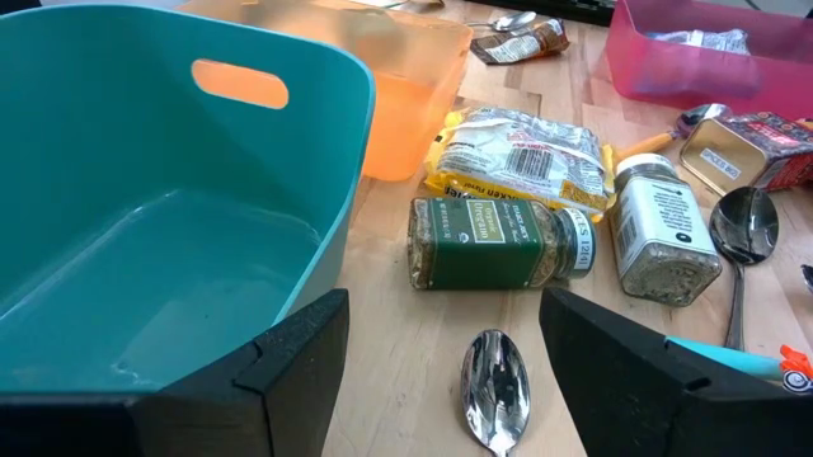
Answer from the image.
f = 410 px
- Guess how far the teal bin at 154,216 is from the lens. Roughly is fine. Use a full sentence.
- The camera's distance to the teal bin at 154,216 comes out to 0.27 m.
- how much sideways and how much vertical for the gripper to target the spoon at 496,382
Roughly is fine. Use a full sentence.
- Depth aside, aligning with the spoon at 496,382 needs a move of 0.03 m right and 0.08 m down.
- How far forward is the noodle packet at 527,152, measured from the fingertips along where the gripper points? Roughly is fine. Use a full sentence.
- Counting only the direction the gripper points, the noodle packet at 527,152 is ahead of the jaw tips by 0.20 m.
- Align with the teal bin at 154,216: left or right? Use a full sentence.
- With respect to the fingers, the teal bin at 154,216 is located on the left.
- Is the noodle packet at 527,152 left or right of the robot hand? Use a full sentence.
- In the photo, the noodle packet at 527,152 is found to the right of the gripper.
- Suppose you drive the end effector forward by 0.2 m. Would you still come up short of the spoon at 496,382?
- no
